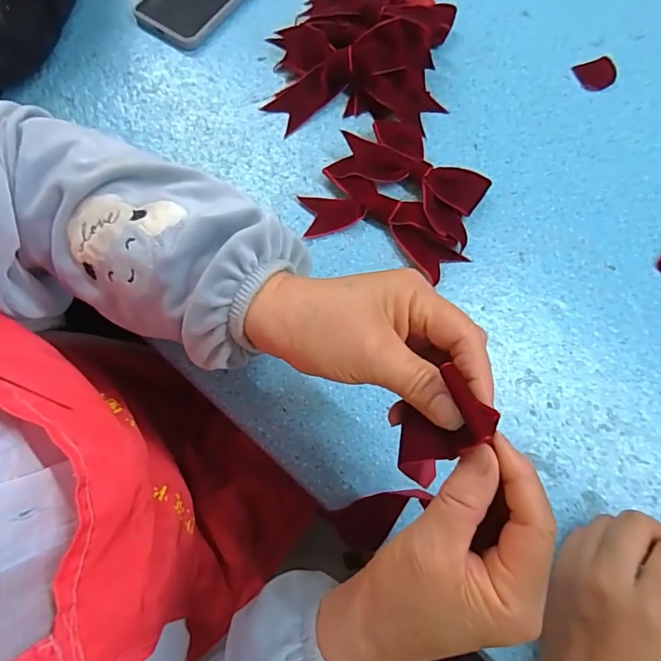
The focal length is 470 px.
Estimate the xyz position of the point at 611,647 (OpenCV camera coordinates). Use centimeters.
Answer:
(15.6, 17.6, 26.0)

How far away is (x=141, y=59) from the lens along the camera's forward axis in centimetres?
46.5

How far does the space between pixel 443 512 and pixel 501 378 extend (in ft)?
0.602

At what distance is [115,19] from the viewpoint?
48.1cm

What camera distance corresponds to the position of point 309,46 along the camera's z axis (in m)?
0.442

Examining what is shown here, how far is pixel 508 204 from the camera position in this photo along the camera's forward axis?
1.370 feet

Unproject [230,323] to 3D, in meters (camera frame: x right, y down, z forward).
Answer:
(-0.053, -0.003, 0.255)

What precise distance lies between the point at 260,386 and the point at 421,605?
0.659 feet

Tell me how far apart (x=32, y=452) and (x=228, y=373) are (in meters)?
0.151

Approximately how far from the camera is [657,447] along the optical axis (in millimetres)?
352

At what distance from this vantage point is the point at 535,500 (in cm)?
20.1

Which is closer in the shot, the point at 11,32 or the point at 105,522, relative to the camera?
the point at 105,522

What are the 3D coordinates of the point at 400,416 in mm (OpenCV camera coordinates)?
(38, 47, 256)

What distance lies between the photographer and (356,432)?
1.166 ft

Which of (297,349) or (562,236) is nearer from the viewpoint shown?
(297,349)

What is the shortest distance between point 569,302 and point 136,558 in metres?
0.361

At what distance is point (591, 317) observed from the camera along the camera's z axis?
0.384 meters

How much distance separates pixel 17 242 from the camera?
11.11 inches

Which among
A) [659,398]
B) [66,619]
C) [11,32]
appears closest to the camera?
[66,619]

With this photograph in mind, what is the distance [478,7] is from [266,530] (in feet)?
1.817

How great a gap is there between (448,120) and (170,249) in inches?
12.47

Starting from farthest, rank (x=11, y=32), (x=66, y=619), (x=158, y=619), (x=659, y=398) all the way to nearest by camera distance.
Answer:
(x=11, y=32), (x=659, y=398), (x=158, y=619), (x=66, y=619)

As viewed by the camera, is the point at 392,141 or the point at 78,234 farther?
the point at 392,141
